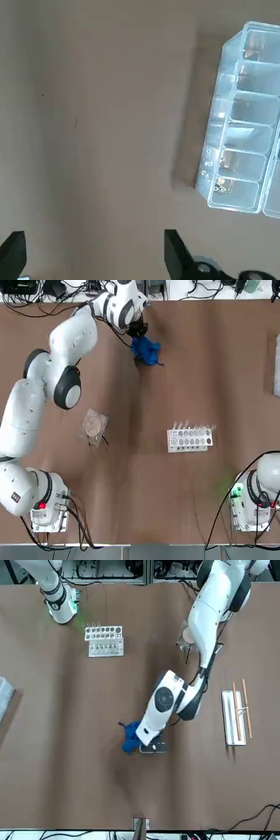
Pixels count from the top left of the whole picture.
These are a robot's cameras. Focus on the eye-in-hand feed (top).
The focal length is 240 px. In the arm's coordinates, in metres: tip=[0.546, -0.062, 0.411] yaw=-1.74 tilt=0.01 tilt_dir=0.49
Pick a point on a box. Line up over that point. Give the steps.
Box: at (242, 153)
Where the gripper would land: (108, 152)
Error right in the picture ≈ 0.284 m
Error up in the picture ≈ 0.003 m
Picture right, in the arm's axes = (cos(yaw), sin(yaw)) = (cos(-1.74), sin(-1.74)) = (-0.168, -0.986)
Picture up, in the arm's axes = (-sin(yaw), cos(yaw)) = (0.986, -0.168)
Move = error right * picture right + error up * picture up = 0.284 * (-0.168, -0.986) + 0.003 * (0.986, -0.168) = (-0.045, -0.281) m
Goal = tip + move = (0.546, -0.062) + (-0.045, -0.281) = (0.501, -0.343) m
Length of the move = sqrt((-0.045)^2 + (-0.281)^2) = 0.285 m
Lined up before the move (within 0.02 m)? 0.285 >= 0.02, so no
